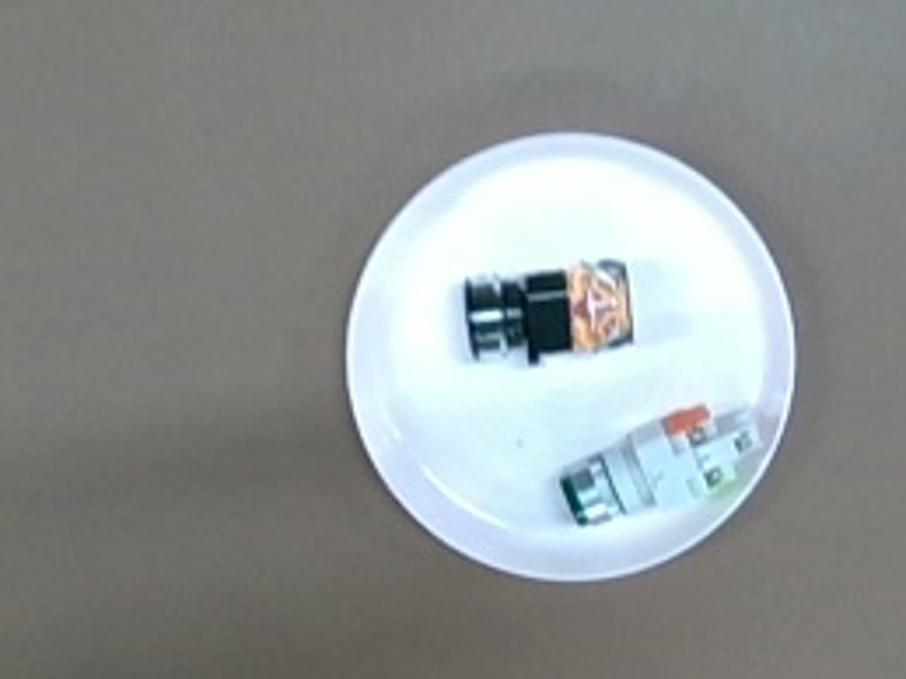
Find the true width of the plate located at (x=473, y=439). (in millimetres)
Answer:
Approximately 184 mm.
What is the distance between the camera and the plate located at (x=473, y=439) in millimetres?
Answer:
Approximately 576 mm.
